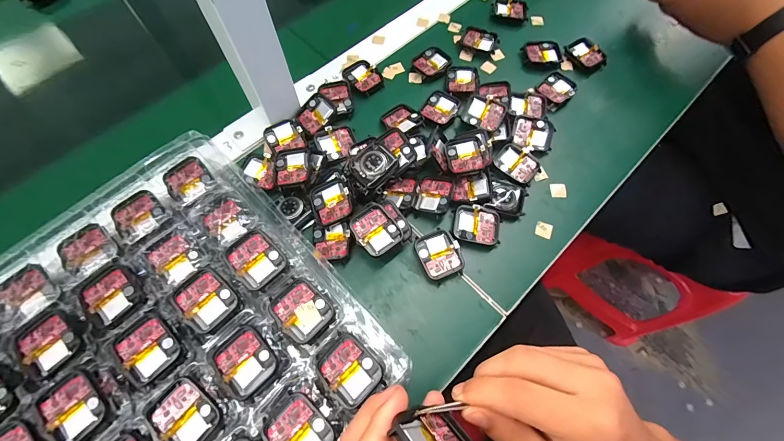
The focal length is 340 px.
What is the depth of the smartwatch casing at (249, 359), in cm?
24.7
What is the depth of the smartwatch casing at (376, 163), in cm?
33.0
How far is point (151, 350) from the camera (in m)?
0.24
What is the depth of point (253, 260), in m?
0.27
